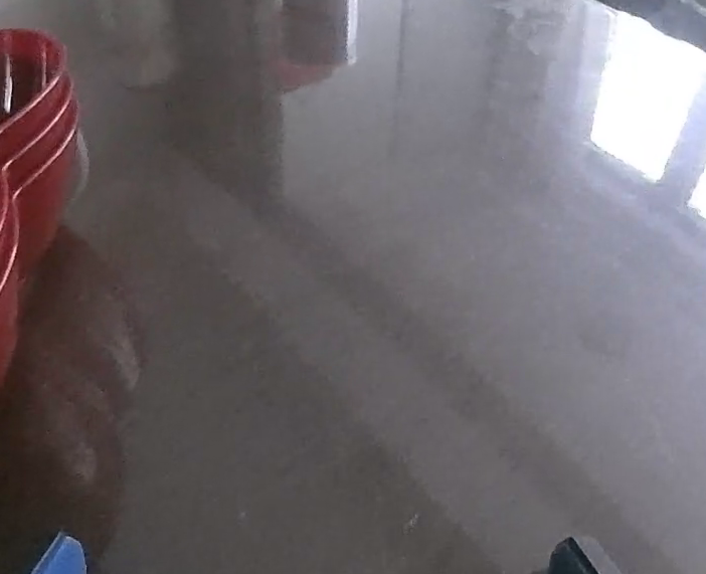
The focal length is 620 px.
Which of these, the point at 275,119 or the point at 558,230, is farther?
the point at 275,119

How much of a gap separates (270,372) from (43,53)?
0.110 m

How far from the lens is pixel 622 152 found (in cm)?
22.9

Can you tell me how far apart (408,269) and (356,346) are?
3.2 cm

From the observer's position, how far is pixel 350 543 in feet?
0.385

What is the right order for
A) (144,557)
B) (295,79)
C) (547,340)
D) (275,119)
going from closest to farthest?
(144,557)
(547,340)
(275,119)
(295,79)

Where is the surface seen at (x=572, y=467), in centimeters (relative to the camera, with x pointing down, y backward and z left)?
(4.0, -13.1, -5.1)

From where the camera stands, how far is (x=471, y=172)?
0.209 m

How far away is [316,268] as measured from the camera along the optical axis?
0.172 metres

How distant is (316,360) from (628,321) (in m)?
0.089

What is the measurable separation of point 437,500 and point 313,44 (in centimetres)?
22.7

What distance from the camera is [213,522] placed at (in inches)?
4.68

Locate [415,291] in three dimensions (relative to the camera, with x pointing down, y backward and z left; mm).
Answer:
(1, -168, -17)

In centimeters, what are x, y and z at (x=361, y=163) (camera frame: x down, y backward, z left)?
(-4.2, -21.0, -0.3)

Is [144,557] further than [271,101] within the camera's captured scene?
No

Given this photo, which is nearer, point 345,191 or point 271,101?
point 345,191

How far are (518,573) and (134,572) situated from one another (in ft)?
0.258

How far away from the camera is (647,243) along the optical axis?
0.624 ft

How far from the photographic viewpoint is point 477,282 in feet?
0.562

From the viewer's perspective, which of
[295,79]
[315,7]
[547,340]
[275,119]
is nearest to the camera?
[547,340]

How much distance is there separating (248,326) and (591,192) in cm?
12.9

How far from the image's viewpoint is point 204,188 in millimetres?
197

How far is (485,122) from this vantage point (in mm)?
235
